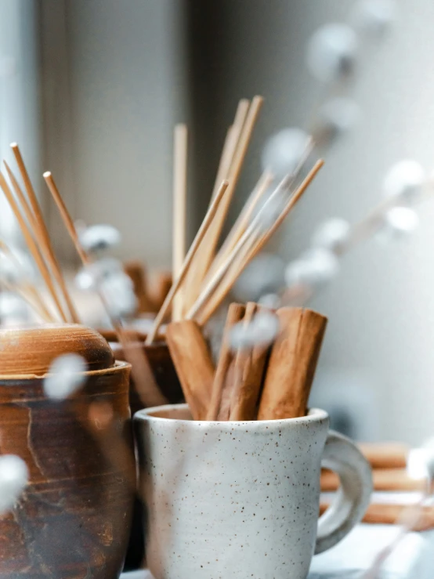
Tell me if the glazed pottery rim near <227, 424> is nearer to the camera than 0.23 m. (Y/N)
=> N
Next, the distance between the brown clay pot near <171, 396> and point <192, 330>. Reply in plain English.
=> As the crow flies, the brown clay pot near <171, 396> to point <192, 330> is 0.039 m.
Could you estimate how far the cinnamon stick near <224, 368> is from the camera? Reply in plain English.
=> Relative to the camera, the cinnamon stick near <224, 368> sits at a depth of 0.449 m.
Say the depth of the bundle of cinnamon sticks near <249, 367>. Reply in plain English.
=> The camera's distance to the bundle of cinnamon sticks near <249, 367> comes out to 0.449 m.
What distance is there between the cinnamon stick near <224, 368> and the bundle of cinnamon sticks near <249, 367>? Reply in plain English.
=> The real-world distance between the cinnamon stick near <224, 368> and the bundle of cinnamon sticks near <249, 367> is approximately 0.011 m.
What is the Euclidean distance between the mug handle near <346, 492> and the glazed pottery rim near <227, 424>? Reply in plain English.
=> A straight line from the mug handle near <346, 492> to the glazed pottery rim near <227, 424> would be 0.089 m long.
Checking: how far is the brown clay pot near <171, 396> from my camera right now? Reply in plain English.
=> The camera sees the brown clay pot near <171, 396> at a depth of 0.485 m.
Which one is less deep in the scene, point <56, 419> or the mug handle? Reply in plain English.
=> Of point <56, 419> and the mug handle, the lower depth value goes to point <56, 419>.
